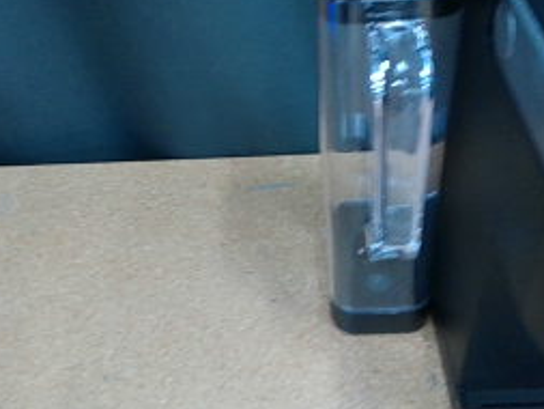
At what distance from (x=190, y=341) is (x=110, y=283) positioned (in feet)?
0.318

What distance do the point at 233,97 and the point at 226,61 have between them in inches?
1.61

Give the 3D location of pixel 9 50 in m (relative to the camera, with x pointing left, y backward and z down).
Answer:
(0.243, -0.618, -0.143)

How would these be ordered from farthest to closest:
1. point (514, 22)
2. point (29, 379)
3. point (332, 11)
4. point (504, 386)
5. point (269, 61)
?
point (269, 61) > point (29, 379) > point (504, 386) > point (332, 11) > point (514, 22)

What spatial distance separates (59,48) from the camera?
0.611 metres

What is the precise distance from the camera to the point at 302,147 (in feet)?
2.186

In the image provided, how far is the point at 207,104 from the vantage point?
0.635m

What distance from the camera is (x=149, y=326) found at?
1.768 ft

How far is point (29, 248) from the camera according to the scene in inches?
23.97

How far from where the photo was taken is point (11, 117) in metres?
0.674

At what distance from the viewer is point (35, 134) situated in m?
0.689

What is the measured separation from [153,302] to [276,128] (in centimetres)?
21.1

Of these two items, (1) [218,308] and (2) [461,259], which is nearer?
(2) [461,259]

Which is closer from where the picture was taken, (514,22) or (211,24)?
(514,22)

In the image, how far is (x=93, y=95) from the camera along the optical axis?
0.646 m

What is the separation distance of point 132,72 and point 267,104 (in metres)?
0.130

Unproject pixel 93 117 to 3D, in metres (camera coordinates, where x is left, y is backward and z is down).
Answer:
(0.179, -0.666, -0.088)
